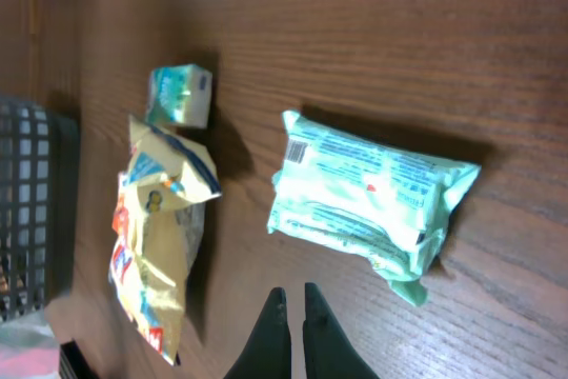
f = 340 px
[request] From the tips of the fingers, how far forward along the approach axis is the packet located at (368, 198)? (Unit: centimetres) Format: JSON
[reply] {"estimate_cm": 8.5}
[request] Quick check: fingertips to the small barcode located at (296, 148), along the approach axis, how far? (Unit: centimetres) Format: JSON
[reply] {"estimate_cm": 12.4}
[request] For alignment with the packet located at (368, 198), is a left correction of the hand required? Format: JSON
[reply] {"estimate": false}
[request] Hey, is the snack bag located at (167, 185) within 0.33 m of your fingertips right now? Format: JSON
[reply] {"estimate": true}
